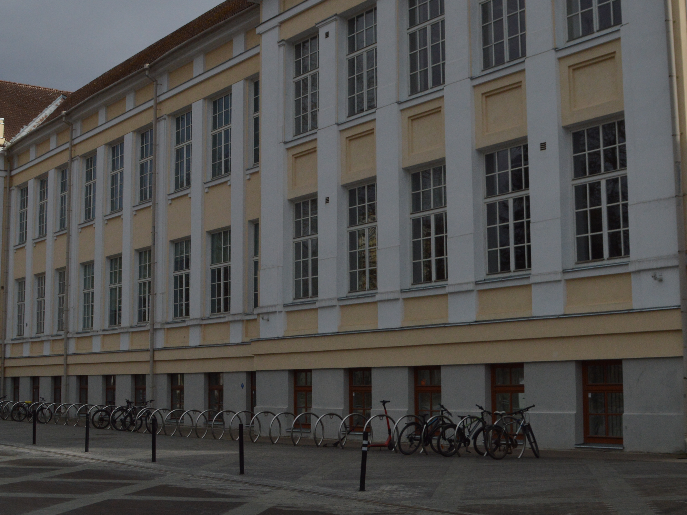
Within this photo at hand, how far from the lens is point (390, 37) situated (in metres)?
21.6

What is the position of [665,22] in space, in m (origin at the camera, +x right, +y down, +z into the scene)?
(5.33, -3.90, 15.82)

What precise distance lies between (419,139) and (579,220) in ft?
15.1

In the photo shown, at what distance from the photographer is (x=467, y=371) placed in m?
19.0

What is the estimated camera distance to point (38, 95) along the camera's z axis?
1989 inches

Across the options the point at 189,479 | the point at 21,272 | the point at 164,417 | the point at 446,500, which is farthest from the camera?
the point at 21,272

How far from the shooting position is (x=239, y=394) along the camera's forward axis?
2654cm

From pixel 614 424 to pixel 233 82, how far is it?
1597 centimetres

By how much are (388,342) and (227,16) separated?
1343 cm

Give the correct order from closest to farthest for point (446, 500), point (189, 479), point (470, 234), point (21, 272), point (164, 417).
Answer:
point (446, 500)
point (189, 479)
point (470, 234)
point (164, 417)
point (21, 272)

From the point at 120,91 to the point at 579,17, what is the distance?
20.1 metres

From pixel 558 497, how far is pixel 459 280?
7.75 metres

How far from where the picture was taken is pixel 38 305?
39.8 metres

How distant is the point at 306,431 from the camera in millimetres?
23395

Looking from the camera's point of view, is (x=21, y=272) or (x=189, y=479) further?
(x=21, y=272)

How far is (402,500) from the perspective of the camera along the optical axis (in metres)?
12.4

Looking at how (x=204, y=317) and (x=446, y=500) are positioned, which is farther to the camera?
(x=204, y=317)

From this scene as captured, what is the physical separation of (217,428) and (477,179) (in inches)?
464

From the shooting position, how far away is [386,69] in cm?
2155

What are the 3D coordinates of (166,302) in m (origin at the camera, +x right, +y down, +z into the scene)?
(-5.54, 1.39, 30.73)

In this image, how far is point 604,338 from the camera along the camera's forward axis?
16.4 meters

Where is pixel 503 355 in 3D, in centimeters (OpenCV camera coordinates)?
(301, 184, 1819)

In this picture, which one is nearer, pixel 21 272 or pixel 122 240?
pixel 122 240
